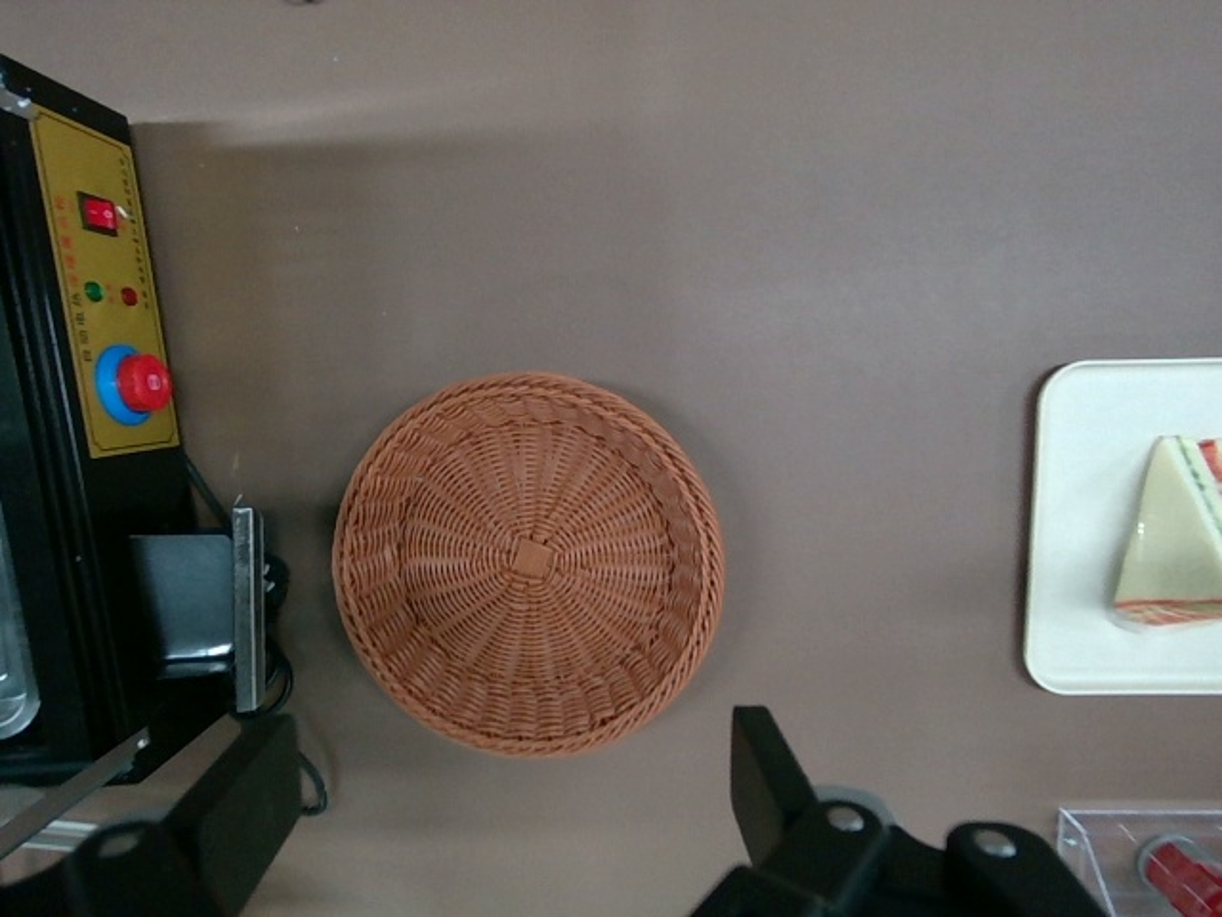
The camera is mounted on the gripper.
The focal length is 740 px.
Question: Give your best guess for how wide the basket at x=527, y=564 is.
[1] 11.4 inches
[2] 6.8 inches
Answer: [1]

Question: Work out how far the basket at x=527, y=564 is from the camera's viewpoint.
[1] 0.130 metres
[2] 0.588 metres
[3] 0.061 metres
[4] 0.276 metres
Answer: [2]

